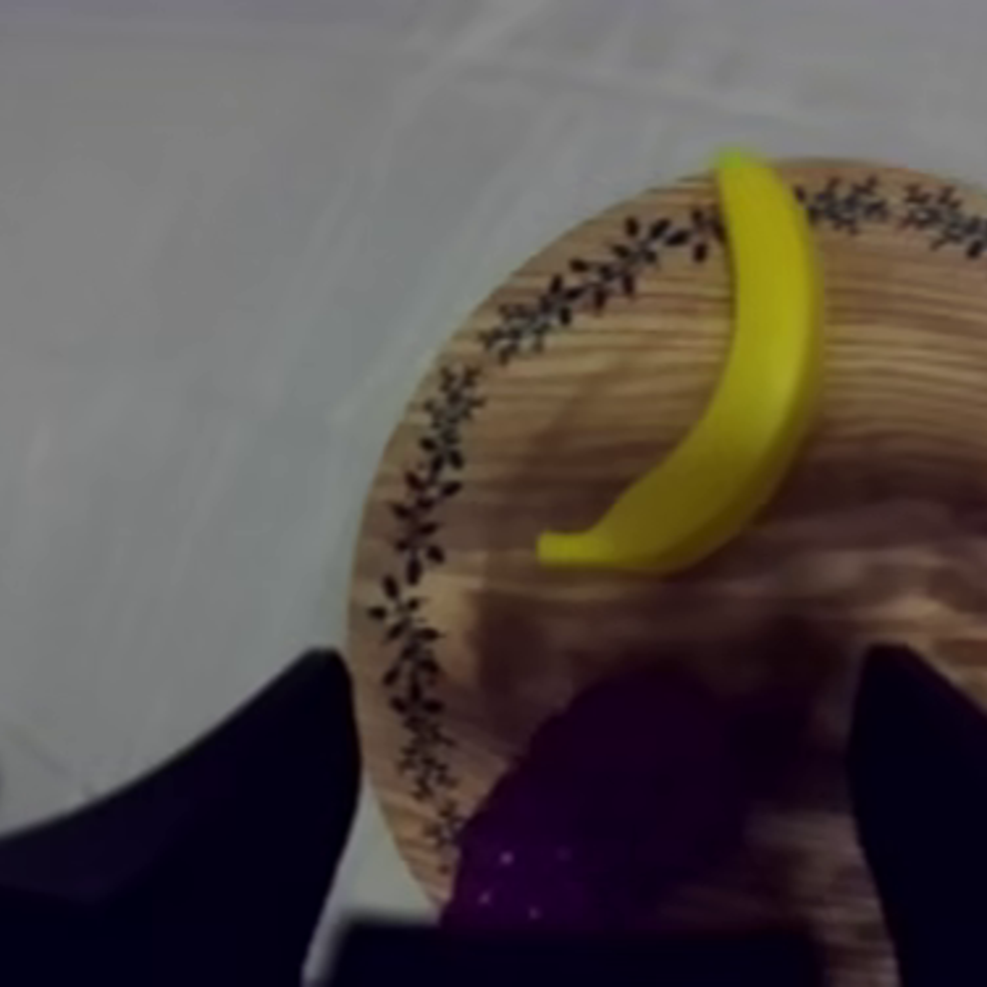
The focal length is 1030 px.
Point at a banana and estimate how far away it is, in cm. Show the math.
Location: (683, 507)
Edges: (633, 571), (802, 209)
Span in the image = sqrt((802 - 633)^2 + (571 - 209)^2) = 400 px
Real span: about 13.0 cm
Distance from the camera = focal length * real span / span in the image = 1030 * 13.0 / 400 = 33.5 cm
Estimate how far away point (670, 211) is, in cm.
35.2
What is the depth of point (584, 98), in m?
0.376
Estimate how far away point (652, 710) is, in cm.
30.6
